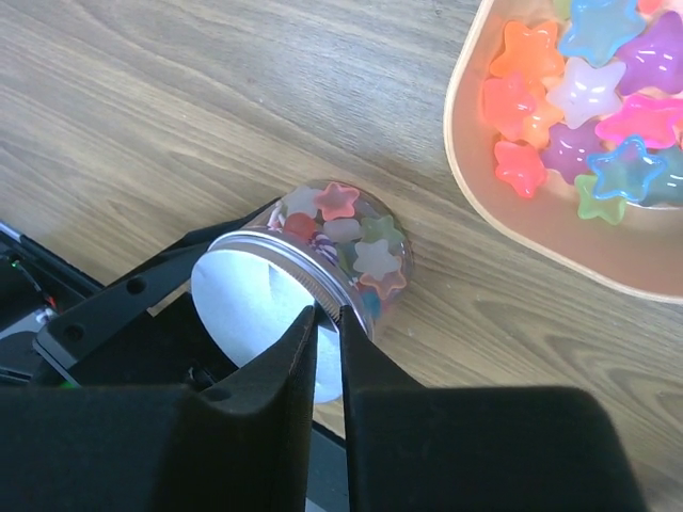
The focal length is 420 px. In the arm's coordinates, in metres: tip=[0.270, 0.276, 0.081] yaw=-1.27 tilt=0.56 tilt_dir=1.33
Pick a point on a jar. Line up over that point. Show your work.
Jar: at (328, 245)
Going straight down, the gripper lands at: (356, 277)
Error right in the image: about -0.012 m
Error up in the image: about 0.011 m
Image right, in the arm's axes = (cos(yaw), sin(yaw)) = (cos(-1.27), sin(-1.27)) = (0.296, -0.955)
Image up, in the arm's axes = (-sin(yaw), cos(yaw)) = (0.955, 0.296)
Move = error right * image right + error up * image up = -0.012 * (0.296, -0.955) + 0.011 * (0.955, 0.296) = (0.007, 0.015) m
Goal = tip + move = (0.270, 0.276) + (0.007, 0.015) = (0.277, 0.291) m
Distance to move = sqrt(0.007^2 + 0.015^2) = 0.017 m
Lined up already (within 0.02 m)? 0.017 < 0.02, so yes
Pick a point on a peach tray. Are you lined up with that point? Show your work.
Peach tray: at (634, 256)
Going straight down, the gripper lands at: (356, 277)
Error right in the image: about 0.089 m
Error up in the image: about 0.026 m
Image right, in the arm's axes = (cos(yaw), sin(yaw)) = (cos(-1.27), sin(-1.27)) = (0.296, -0.955)
Image up, in the arm's axes = (-sin(yaw), cos(yaw)) = (0.955, 0.296)
Move = error right * image right + error up * image up = 0.089 * (0.296, -0.955) + 0.026 * (0.955, 0.296) = (0.051, -0.077) m
Goal = tip + move = (0.270, 0.276) + (0.051, -0.077) = (0.321, 0.199) m
Distance to move = sqrt(0.051^2 + (-0.077)^2) = 0.092 m
Lined up (within 0.02 m)? 0.092 >= 0.02, so no
